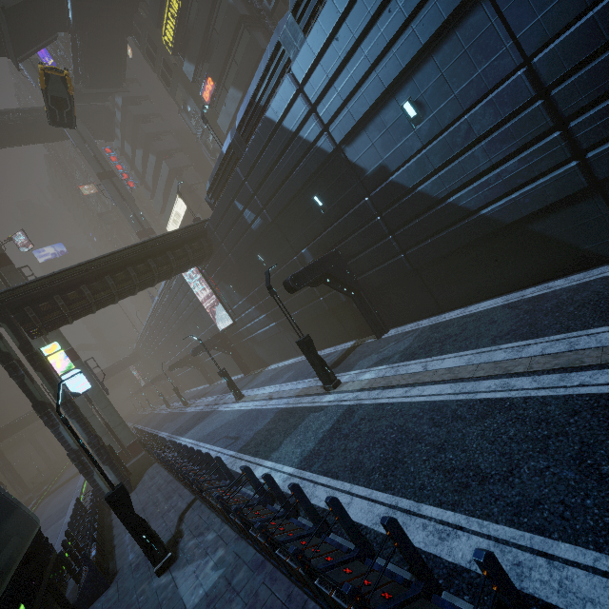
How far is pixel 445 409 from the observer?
7199 mm

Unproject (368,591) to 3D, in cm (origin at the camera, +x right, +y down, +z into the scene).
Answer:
(82, 364, 387)

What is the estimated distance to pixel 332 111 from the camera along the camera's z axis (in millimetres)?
11953

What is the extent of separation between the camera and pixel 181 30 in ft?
92.7

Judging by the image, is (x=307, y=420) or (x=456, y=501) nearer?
(x=456, y=501)

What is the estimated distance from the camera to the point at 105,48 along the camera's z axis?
1328 inches

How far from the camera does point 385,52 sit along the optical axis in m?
9.98

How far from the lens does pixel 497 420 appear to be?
19.6 ft

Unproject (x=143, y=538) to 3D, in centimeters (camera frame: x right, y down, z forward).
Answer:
(-418, 605, 789)

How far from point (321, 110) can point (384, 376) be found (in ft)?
35.0

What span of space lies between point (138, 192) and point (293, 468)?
76.9 meters

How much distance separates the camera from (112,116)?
45.2 metres

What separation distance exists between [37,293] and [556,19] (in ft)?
75.4

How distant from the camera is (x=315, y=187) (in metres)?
14.5

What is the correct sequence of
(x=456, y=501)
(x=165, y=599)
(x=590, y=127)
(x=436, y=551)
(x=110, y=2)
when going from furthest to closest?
(x=110, y=2) > (x=590, y=127) > (x=165, y=599) > (x=456, y=501) > (x=436, y=551)

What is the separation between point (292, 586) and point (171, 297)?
33642 mm

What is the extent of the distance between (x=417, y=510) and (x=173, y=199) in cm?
5234

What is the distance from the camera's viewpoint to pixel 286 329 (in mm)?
22172

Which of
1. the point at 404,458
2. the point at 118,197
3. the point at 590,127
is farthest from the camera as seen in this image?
the point at 118,197

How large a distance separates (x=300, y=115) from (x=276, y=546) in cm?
1446

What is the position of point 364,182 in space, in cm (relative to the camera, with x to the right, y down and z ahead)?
(252, -509, 1269)

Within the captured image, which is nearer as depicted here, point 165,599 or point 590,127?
point 165,599

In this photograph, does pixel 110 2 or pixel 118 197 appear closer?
pixel 110 2
